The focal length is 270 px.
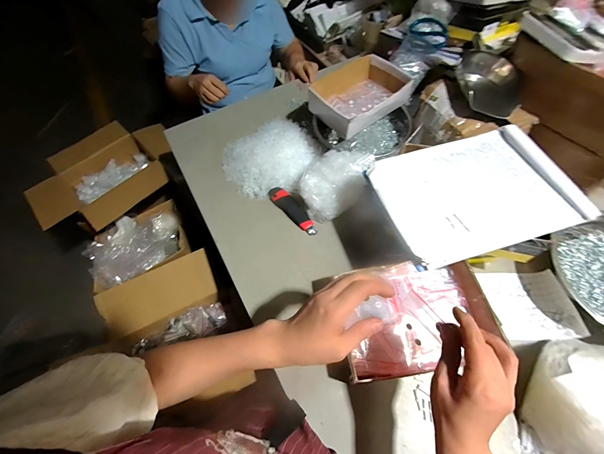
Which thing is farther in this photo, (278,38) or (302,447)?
(278,38)

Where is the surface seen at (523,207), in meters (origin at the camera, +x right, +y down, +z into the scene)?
(0.360, -0.031, 0.443)

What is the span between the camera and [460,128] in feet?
1.856

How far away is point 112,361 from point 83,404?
0.070m

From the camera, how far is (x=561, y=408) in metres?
0.374

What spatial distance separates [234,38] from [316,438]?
1.145 m

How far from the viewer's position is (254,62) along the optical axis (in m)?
1.007

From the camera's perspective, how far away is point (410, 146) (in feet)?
1.761

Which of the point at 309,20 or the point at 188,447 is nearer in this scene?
the point at 188,447

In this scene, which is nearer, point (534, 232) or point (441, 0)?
point (534, 232)

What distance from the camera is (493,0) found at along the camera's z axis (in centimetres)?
63.6

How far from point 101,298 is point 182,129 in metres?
0.514

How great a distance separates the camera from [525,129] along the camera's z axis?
55.5 cm

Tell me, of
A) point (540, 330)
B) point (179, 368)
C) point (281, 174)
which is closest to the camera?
point (179, 368)

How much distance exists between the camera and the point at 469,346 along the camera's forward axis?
0.292 meters

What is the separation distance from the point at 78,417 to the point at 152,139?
1.090 m

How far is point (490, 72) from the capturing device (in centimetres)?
59.6

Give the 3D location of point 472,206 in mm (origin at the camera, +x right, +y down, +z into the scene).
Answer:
(283, -34, 453)

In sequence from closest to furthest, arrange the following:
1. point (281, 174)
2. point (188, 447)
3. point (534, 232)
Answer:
point (188, 447) < point (534, 232) < point (281, 174)

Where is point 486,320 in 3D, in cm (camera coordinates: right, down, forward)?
(30.4, 15.5, 45.1)

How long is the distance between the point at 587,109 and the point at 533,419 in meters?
0.551

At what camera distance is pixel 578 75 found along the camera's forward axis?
0.495 metres

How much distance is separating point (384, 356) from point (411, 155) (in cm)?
36.4
